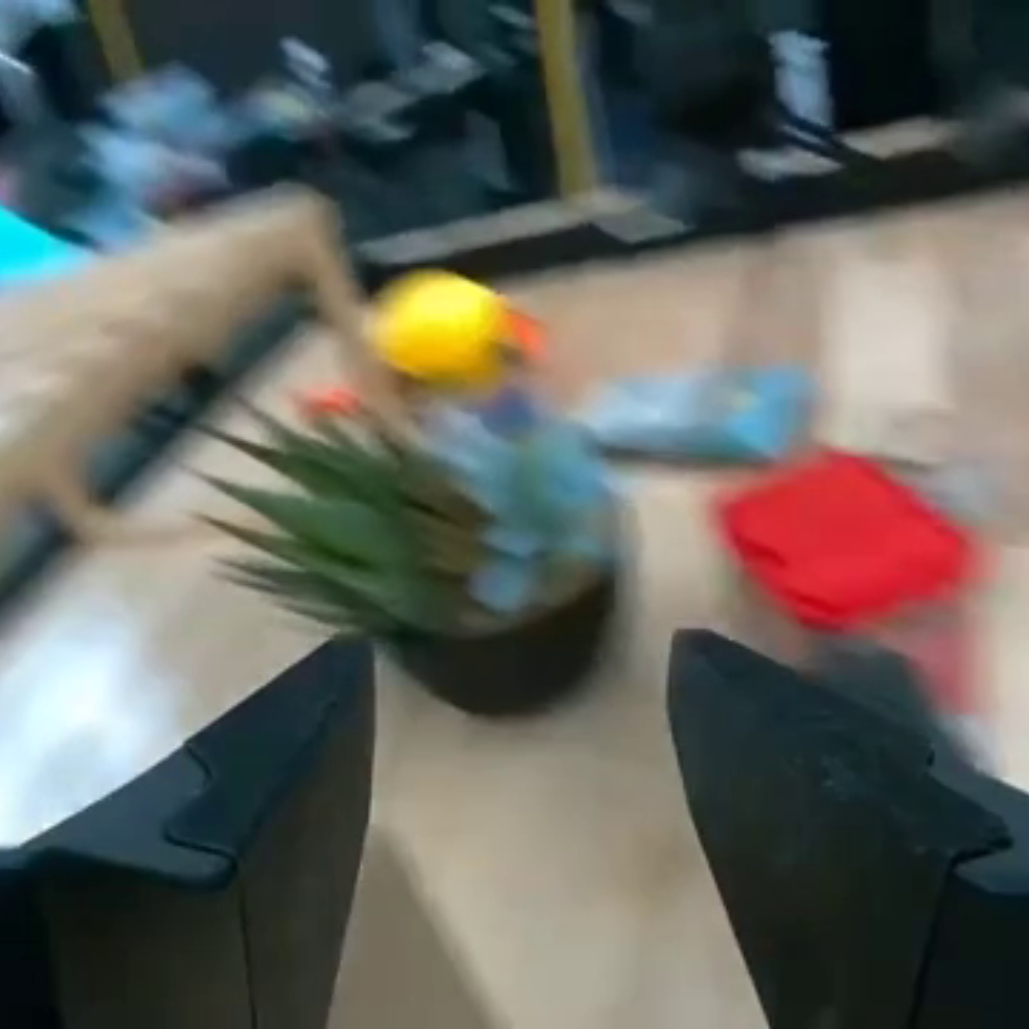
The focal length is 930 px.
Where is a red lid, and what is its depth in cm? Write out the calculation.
Location: (844, 541)
Endpoints: (757, 579), (928, 505)
Size in pixels = sqrt((928 - 757)^2 + (579 - 505)^2) = 186 px
True size: about 4.8 cm
Distance from the camera = focal length * true size / size in pixels = 930 * 4.8 / 186 = 24.0 cm
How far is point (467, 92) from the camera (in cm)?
199.3
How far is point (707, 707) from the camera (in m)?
0.092
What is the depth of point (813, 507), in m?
0.253
